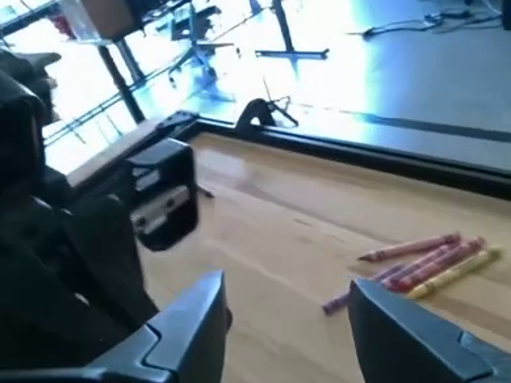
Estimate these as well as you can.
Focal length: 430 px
### The purple crayon near [338, 303]: lateral and vertical shift needed to align the TCP?
1: 5.9 cm left, 14.1 cm down
2: 5.9 cm left, 14.1 cm up
3: 5.9 cm right, 14.1 cm down
4: 5.9 cm right, 14.1 cm up
3

### how far ahead along the gripper direction is the yellow crayon near [490, 253]
1: 22.7 cm
2: 10.5 cm
1

### How far is the purple crayon near [338, 303] beyond where the jaws currently end, along the gripper axis?
1: 13.2 cm
2: 4.6 cm
3: 22.4 cm
4: 7.8 cm
3

### Do we move right or left to line up with the yellow crayon near [490, 253]?
1: left
2: right
2

